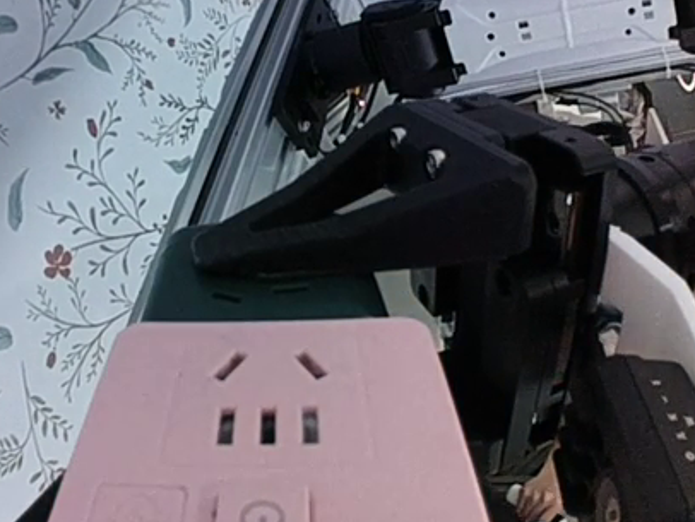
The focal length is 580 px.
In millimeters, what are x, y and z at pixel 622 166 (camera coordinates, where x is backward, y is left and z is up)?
(-181, -93, 29)

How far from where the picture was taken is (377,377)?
92 mm

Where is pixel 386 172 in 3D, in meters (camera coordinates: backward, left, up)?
(-0.164, -0.011, 0.025)

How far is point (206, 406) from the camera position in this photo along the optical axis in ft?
0.274

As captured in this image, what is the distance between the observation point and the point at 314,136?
525 millimetres

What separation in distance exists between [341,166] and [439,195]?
3.7cm

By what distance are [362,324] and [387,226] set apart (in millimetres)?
33

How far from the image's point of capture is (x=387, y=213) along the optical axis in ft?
0.428

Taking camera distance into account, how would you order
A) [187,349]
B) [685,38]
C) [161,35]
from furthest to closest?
[685,38] → [161,35] → [187,349]

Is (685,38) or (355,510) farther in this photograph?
(685,38)

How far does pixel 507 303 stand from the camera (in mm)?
149

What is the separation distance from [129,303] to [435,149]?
8.90 inches

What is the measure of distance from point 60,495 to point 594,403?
101 mm

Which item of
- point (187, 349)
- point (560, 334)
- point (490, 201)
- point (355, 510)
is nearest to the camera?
point (355, 510)

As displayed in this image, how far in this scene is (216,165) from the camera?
1.309 ft

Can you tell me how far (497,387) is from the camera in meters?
0.161

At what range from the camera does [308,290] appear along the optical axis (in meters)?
0.134

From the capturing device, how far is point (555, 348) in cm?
15.3

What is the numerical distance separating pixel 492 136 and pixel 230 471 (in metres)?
0.106

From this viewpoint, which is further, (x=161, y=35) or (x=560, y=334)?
(x=161, y=35)

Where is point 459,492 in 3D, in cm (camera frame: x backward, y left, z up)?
(-7.4, -1.6, -3.1)

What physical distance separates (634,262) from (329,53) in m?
0.431

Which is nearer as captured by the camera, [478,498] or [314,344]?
[478,498]
